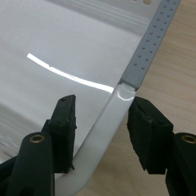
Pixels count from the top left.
How far would I have to move to get from the spot at column 86, row 63 to the spot at column 14, row 103 in a straight line, in cm?
8.5 centimeters
Where along the depth axis is the spot at column 20, row 37, counting from the camera, in cm?
20.5 centimeters
distance camera the spot at column 53, row 12
[cm]
22.1 centimeters
how far apart the spot at column 105, row 12 and the spot at column 53, row 12
[cm]
6.6 centimeters
How far away from the viewer does the spot at column 14, row 103 sit, in cm?
17.5 centimeters
The spot at column 41, row 87 or the spot at column 105, row 12: which one is nearer the camera?
the spot at column 41, row 87
